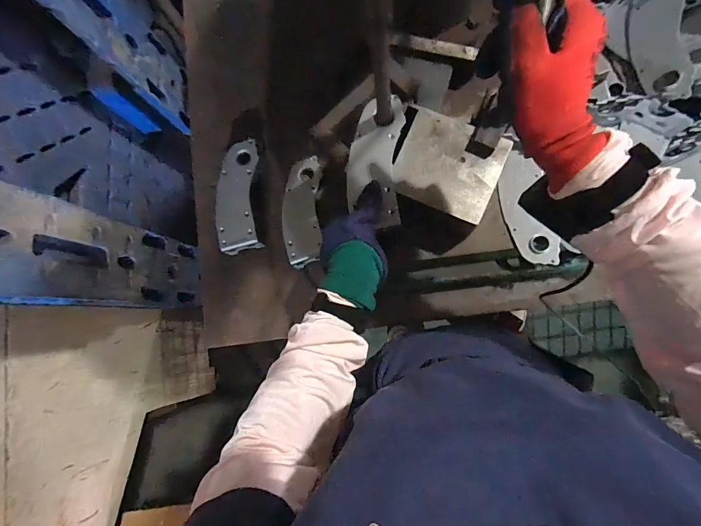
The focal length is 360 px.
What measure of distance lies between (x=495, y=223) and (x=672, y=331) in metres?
0.276

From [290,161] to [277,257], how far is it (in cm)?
16.6

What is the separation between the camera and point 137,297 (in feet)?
2.261

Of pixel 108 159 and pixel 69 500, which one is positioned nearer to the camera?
pixel 69 500

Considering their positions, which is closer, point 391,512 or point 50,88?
point 391,512

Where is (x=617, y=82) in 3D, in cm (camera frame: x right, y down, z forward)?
(40.4, -27.0, 53.3)

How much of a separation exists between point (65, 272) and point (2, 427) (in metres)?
0.286

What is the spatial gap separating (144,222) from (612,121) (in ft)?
3.141

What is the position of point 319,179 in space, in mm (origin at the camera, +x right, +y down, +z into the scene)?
(-49, -135, 604)

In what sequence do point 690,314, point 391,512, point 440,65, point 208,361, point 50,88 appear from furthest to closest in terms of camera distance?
point 208,361, point 50,88, point 440,65, point 690,314, point 391,512

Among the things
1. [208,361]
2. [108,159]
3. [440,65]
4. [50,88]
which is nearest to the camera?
[440,65]

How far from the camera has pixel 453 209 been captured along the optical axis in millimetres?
441

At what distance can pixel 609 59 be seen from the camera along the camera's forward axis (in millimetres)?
536

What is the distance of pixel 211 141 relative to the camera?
0.637 metres

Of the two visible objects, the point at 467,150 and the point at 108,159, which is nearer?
the point at 467,150

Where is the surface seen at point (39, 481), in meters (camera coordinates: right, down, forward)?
(-0.528, 0.374, 0.630)

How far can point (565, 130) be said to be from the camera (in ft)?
0.822

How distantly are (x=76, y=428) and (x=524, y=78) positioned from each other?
909mm

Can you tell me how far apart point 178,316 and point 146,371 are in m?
0.183

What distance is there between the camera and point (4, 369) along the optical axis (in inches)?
24.22

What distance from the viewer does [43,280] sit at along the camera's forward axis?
0.522 metres

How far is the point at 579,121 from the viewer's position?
0.250 meters

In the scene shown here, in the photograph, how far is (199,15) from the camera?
2.284 feet
